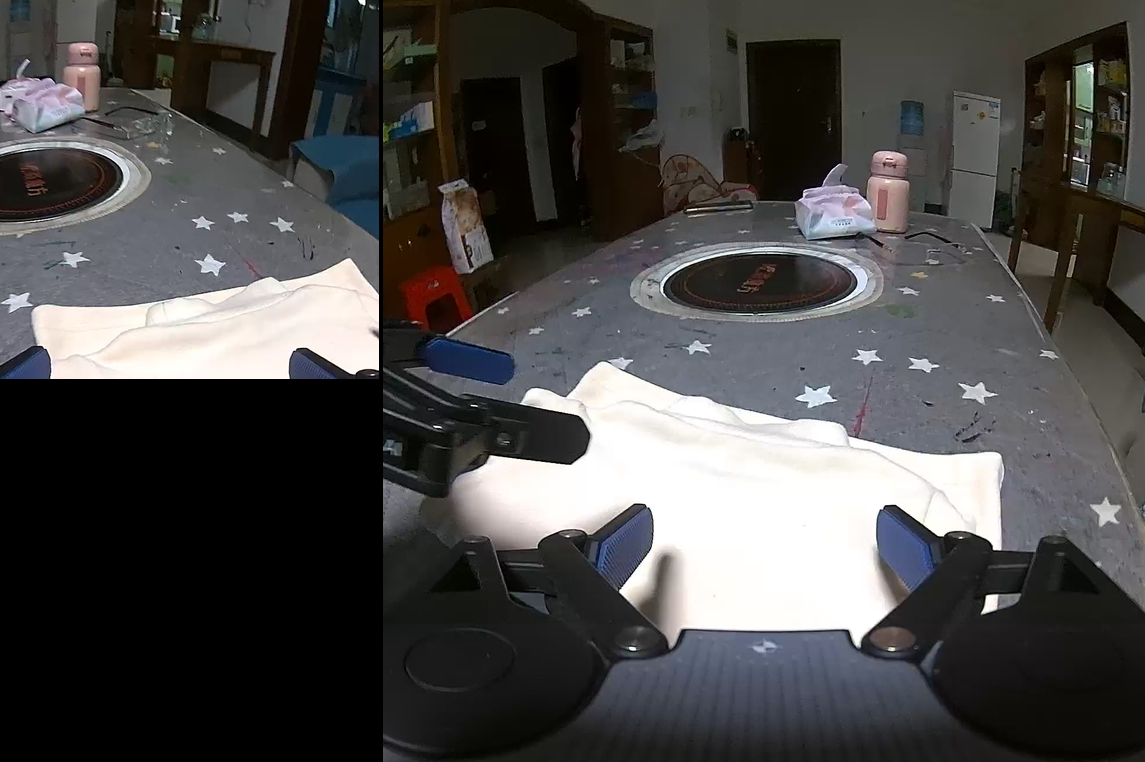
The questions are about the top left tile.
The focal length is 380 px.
Need to know the nearer one: the cream garment at (209, 349) or the grey star-patterned table at (117, 248).
The cream garment
Need to know the nearer one: pixel (339, 199) or pixel (292, 255).
Pixel (292, 255)
Need to know the nearer one: pixel (96, 247) or pixel (309, 34).
Pixel (96, 247)
Need to know the nearer one: pixel (65, 265) or pixel (193, 314).
Pixel (193, 314)
Guess how far pixel (267, 131) is from the lens.
2719 mm
